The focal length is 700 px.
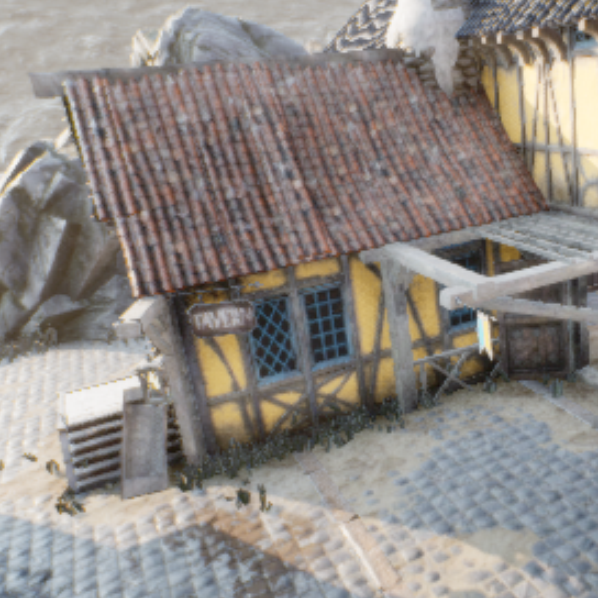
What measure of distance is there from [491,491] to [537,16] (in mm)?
6734

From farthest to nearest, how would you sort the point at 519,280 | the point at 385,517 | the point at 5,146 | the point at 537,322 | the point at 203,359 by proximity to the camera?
the point at 5,146
the point at 537,322
the point at 203,359
the point at 385,517
the point at 519,280

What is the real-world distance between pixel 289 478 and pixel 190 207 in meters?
4.14

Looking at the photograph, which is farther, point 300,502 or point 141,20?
point 141,20

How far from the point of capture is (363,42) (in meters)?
16.7

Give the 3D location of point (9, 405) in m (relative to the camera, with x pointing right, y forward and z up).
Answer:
(-5.39, 15.11, -2.06)

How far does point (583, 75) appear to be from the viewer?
9741 millimetres

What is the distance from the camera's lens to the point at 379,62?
12403 mm

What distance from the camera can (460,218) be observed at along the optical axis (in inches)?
434

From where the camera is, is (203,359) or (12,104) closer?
(203,359)

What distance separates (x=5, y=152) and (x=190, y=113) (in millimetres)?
42376

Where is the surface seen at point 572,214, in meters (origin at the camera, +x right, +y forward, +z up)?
(4.40, 10.66, 1.37)

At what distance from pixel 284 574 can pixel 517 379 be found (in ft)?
18.5

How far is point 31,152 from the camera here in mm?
19948

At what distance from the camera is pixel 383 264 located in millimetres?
10968

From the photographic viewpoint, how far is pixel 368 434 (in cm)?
1121

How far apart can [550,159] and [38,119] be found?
163 ft

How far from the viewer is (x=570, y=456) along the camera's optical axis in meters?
9.43

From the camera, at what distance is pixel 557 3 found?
9494 mm

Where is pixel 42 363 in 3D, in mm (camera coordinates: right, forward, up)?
(-5471, 17216, -1436)

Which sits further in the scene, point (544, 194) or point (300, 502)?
point (544, 194)

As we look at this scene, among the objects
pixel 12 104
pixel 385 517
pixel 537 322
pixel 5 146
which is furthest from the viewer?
pixel 12 104

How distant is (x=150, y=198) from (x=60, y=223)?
8699mm
